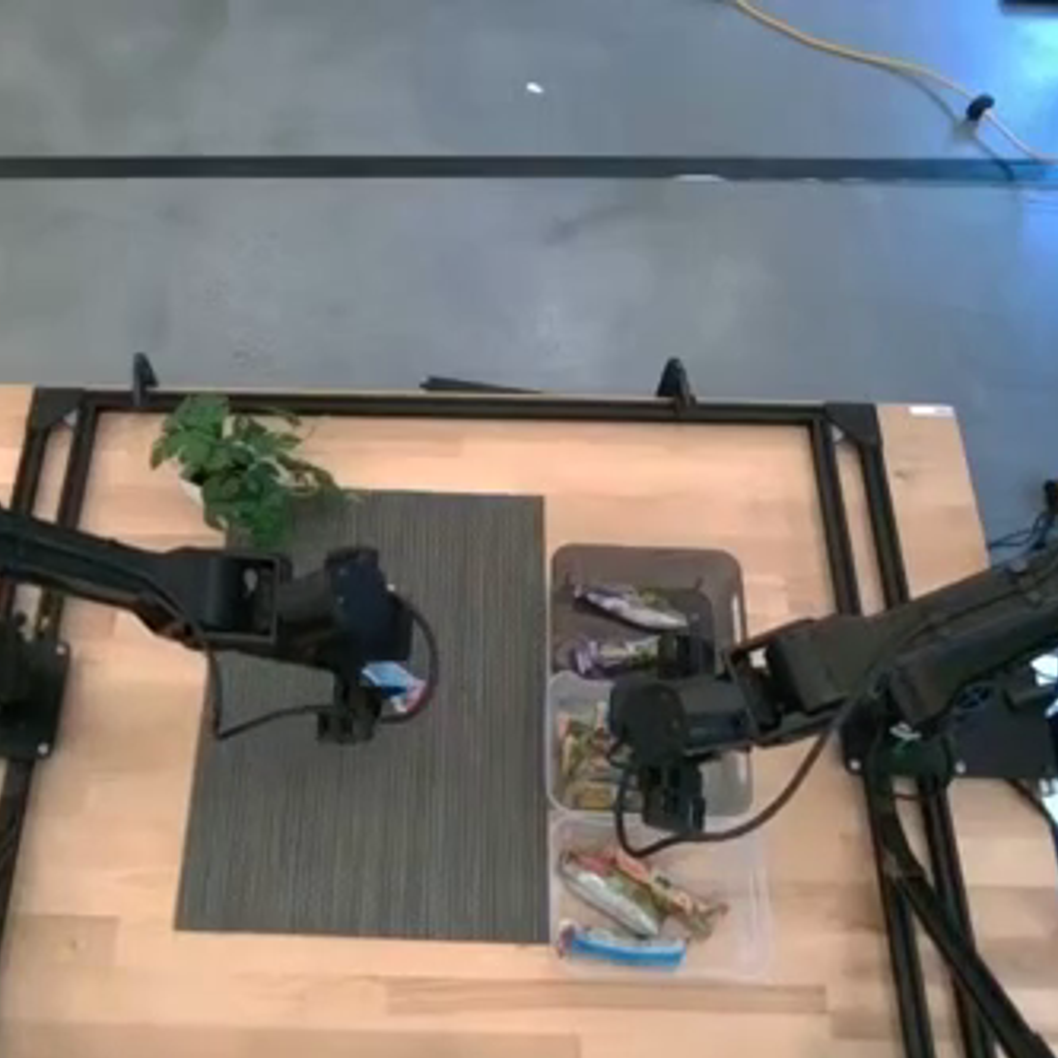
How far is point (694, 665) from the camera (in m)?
0.91
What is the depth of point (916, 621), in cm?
71.7
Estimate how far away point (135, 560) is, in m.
0.76
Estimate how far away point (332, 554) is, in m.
0.95
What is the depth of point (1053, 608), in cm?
68.5
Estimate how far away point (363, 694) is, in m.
0.91
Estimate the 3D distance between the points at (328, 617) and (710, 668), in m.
0.36
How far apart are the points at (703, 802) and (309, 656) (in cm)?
36.1
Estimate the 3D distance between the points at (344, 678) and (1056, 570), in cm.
56.2
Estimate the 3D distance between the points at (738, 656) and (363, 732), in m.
0.33
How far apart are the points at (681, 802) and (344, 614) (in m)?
0.33
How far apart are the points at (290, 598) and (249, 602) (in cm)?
6.0
